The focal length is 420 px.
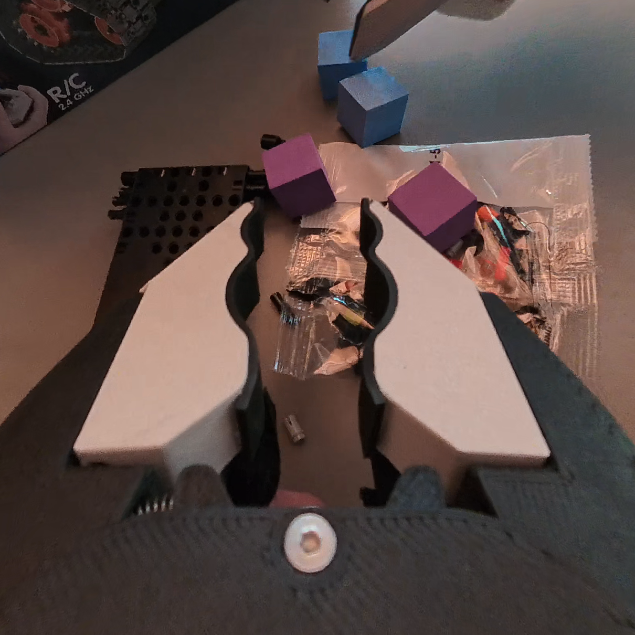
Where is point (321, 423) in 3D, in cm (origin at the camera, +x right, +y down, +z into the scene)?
(0.2, 4.0, 17.9)

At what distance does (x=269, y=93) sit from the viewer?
0.230 m

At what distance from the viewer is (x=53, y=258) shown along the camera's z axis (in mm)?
218

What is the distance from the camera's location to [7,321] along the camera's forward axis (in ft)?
0.692

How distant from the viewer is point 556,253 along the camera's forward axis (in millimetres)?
177

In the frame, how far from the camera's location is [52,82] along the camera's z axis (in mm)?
225

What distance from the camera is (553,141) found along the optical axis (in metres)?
0.187

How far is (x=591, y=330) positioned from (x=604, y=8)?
0.191 m

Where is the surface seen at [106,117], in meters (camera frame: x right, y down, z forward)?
(-0.130, -0.125, 0.241)

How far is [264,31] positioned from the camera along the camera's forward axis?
0.804 feet

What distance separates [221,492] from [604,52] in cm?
27.6

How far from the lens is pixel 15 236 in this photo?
0.225m

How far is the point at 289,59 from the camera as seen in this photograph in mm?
235

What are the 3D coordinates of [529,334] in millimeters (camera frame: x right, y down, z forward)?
(41, 2, 84)

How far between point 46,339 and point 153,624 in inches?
7.65

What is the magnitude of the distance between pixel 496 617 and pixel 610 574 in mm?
17

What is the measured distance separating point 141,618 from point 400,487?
3.3 centimetres

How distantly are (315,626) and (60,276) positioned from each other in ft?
0.715
